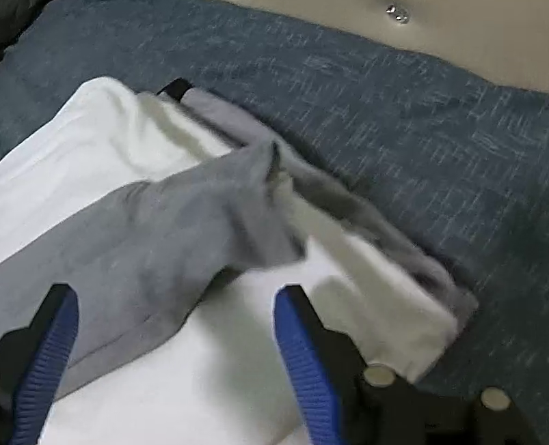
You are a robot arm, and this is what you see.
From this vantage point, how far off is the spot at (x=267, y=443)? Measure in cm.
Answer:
Roughly 12.9 cm from the viewpoint.
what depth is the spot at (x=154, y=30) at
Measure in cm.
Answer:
Approximately 46.7 cm.
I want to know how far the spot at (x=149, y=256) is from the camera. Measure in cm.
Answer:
Depth: 16.5 cm.
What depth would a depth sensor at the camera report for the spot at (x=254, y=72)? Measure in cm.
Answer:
Roughly 36.3 cm.
